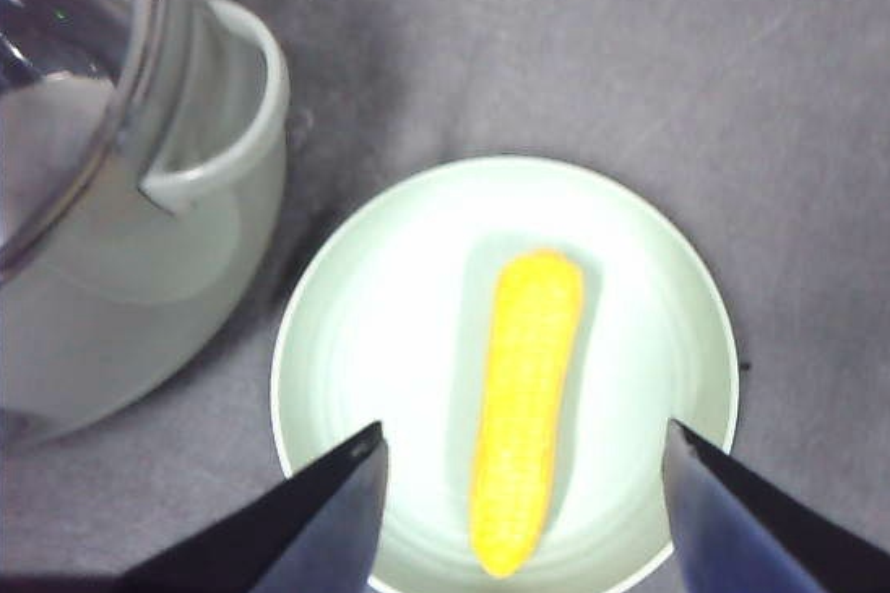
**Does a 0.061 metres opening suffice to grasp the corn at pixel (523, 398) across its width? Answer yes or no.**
yes

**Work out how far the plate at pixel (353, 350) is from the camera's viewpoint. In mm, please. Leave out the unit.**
339

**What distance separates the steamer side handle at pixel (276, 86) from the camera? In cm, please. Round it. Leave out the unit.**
25

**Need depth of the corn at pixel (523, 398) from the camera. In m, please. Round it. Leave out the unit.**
0.30

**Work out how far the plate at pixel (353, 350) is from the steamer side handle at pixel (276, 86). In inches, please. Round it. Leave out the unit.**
5

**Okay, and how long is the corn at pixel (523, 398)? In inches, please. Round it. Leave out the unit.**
5

